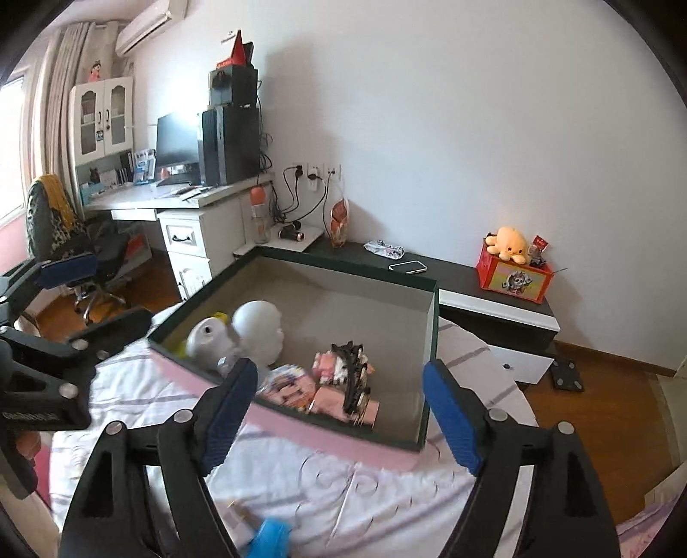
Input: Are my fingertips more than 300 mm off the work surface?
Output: No.
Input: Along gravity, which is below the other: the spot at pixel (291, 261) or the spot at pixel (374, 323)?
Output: The spot at pixel (374, 323).
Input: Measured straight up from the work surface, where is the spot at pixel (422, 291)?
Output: 33 mm.
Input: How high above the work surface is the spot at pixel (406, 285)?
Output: 35 mm.
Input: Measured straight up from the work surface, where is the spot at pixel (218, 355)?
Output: 36 mm.
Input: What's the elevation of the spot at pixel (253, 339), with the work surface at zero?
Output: 42 mm.
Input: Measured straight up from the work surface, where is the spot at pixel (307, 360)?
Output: 0 mm.
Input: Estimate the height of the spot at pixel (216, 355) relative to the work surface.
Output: 37 mm.
